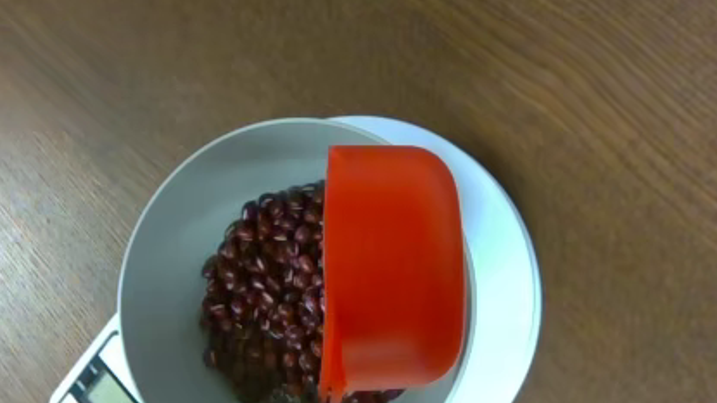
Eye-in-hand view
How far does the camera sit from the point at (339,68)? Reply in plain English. The point at (339,68) appears at a camera distance of 286 millimetres.
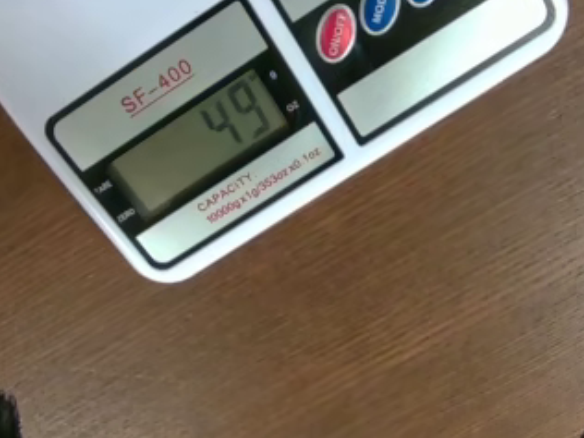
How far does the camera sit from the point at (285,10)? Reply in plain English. The point at (285,10) appears at a camera distance of 166 millimetres.
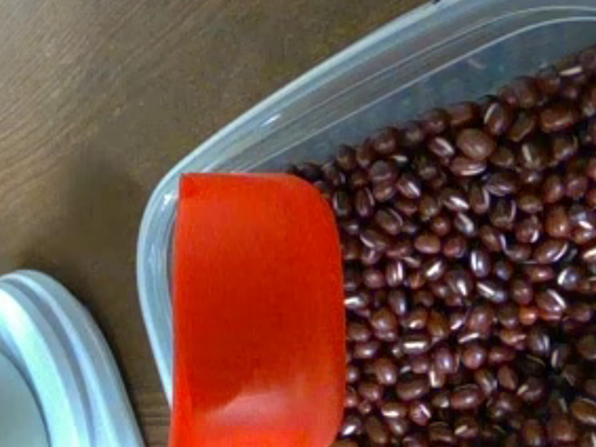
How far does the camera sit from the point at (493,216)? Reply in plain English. The point at (493,216) appears at a camera distance of 170 millimetres.
